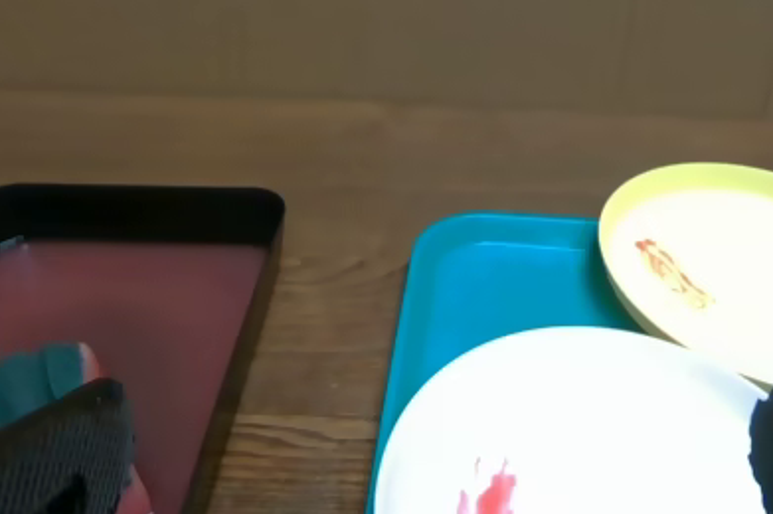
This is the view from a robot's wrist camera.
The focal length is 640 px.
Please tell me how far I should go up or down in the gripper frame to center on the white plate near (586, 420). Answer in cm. 15.0 cm down.
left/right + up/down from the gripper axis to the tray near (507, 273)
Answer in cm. 3.8 cm right, then 14.7 cm down.
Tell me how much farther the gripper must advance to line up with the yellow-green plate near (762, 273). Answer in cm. 25.5 cm.
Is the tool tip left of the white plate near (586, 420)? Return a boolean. True
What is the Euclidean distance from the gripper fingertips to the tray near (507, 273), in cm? 30.0 cm.
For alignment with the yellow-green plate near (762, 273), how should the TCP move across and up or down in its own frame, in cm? 19.2 cm right, then 14.5 cm down.
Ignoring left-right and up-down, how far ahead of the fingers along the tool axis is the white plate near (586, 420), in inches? 5.7 in.
